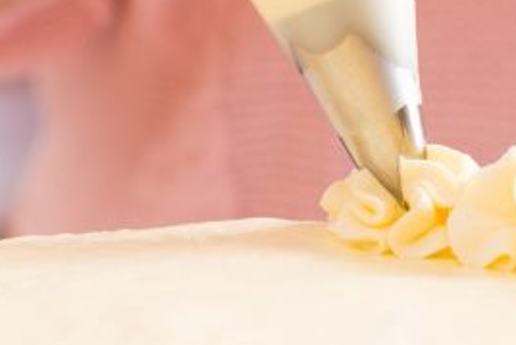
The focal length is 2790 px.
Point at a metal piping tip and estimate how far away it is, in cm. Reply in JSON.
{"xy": [368, 106], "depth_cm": 48.7}
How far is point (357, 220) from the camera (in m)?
0.51
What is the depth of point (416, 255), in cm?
49.7
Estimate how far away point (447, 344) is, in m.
0.43
